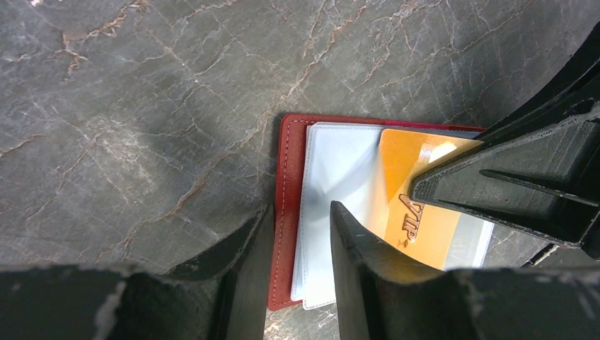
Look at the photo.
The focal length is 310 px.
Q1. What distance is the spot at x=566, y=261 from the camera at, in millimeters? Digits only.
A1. 274

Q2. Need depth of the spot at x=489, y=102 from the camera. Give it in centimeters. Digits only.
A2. 18.7

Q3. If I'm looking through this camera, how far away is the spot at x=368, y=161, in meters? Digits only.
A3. 0.161

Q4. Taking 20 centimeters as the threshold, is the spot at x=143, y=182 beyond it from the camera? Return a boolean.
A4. false

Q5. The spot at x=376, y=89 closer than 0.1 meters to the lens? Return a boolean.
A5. false

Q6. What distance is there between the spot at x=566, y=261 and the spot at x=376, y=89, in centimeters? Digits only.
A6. 26.4

